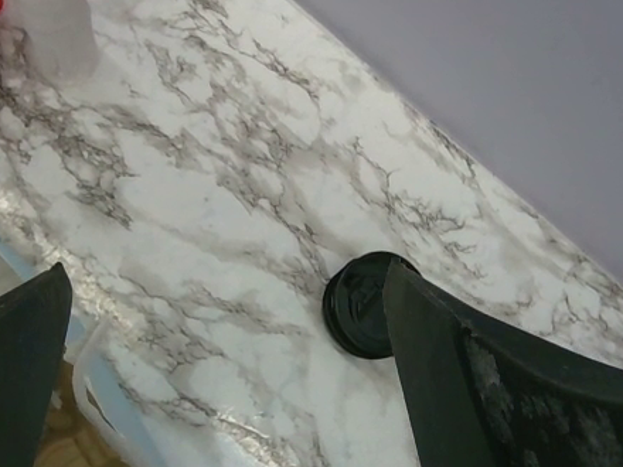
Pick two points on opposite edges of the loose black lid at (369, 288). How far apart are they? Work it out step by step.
Actual span ≈ 9.4 cm
Opposite edges: (348, 352), (381, 252)
Apparent span = √((381 − 348)² + (352 − 252)²) = 105 px
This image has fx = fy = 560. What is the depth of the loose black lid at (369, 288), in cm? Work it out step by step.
Distance from the camera = focal length × actual span / apparent span = 560 × 9.4 / 105 = 50.1 cm
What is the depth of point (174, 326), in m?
0.517
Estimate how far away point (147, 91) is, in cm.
59.8
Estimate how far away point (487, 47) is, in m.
0.523
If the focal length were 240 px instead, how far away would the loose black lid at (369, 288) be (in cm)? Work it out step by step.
Distance from the camera = focal length × actual span / apparent span = 240 × 9.4 / 105 = 21.5 cm
